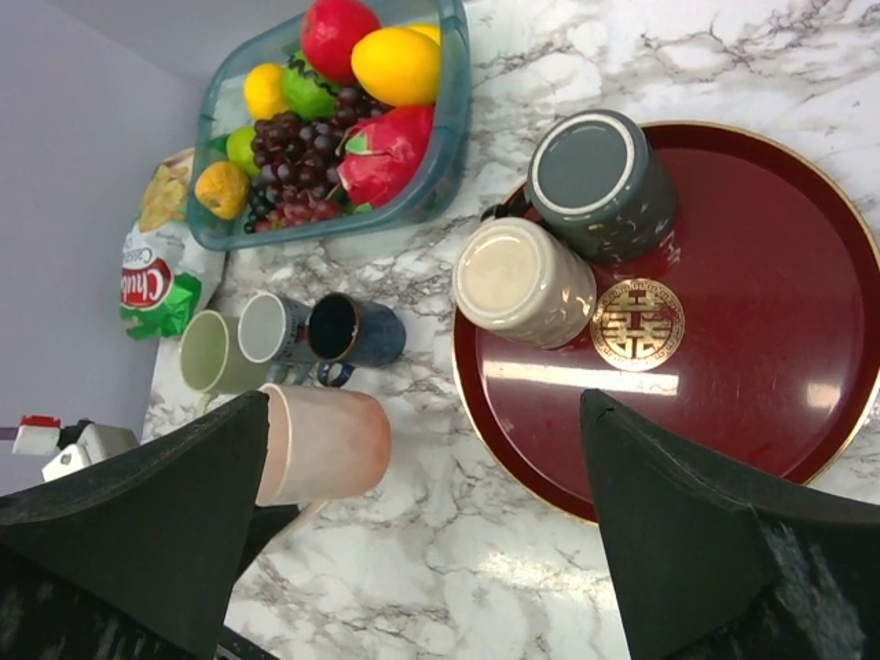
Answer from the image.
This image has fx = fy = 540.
Query: To avoid a collision with the red plate located at <767, 261>, should the gripper sidestep left or right?
1: right
2: left
Result: 2: left
Query: In image coordinates, is the end effector's position right of the cream mug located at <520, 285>?
1: No
2: Yes
Result: 1: No
